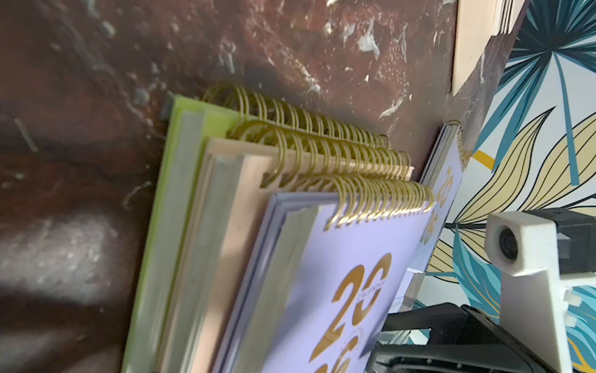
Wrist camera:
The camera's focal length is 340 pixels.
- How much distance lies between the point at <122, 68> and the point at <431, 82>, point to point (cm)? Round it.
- 25 cm
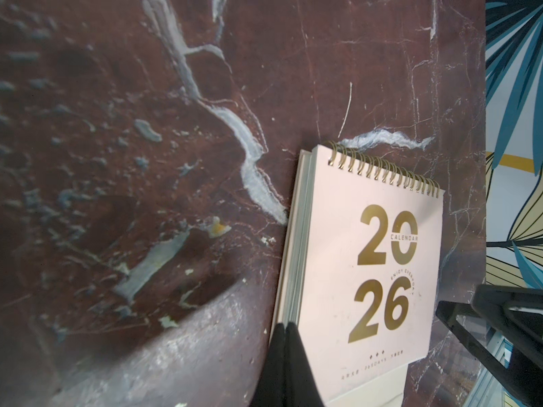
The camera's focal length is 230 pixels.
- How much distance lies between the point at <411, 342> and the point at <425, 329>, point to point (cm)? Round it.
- 2 cm
